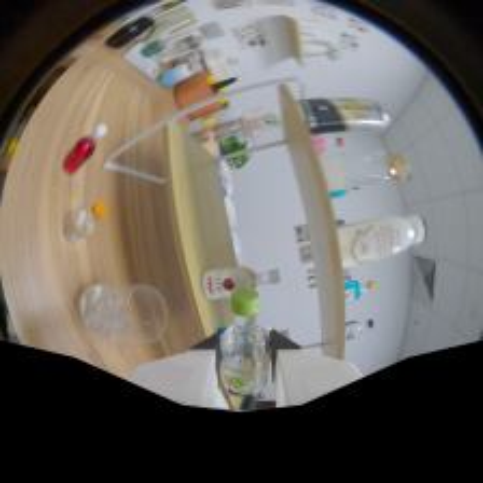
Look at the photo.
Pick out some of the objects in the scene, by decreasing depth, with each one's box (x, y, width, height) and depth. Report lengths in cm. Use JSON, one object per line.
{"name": "green plant", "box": [220, 136, 30, 32], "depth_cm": 130.8}
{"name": "orange container", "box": [175, 71, 47, 48], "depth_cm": 50.5}
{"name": "white bottle", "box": [345, 319, 28, 22], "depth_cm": 28.4}
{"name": "small blue bottle", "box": [345, 280, 30, 22], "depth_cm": 28.0}
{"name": "wooden shelf", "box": [166, 123, 71, 213], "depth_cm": 26.9}
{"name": "white bottle", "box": [201, 267, 79, 33], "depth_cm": 22.5}
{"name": "wooden shelf", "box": [278, 86, 67, 274], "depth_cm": 19.4}
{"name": "black and yellow bottle", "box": [300, 99, 90, 35], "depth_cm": 17.6}
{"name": "white bottle", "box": [336, 216, 89, 54], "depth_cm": 17.3}
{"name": "clear glass cup", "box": [80, 285, 88, 58], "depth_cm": 13.9}

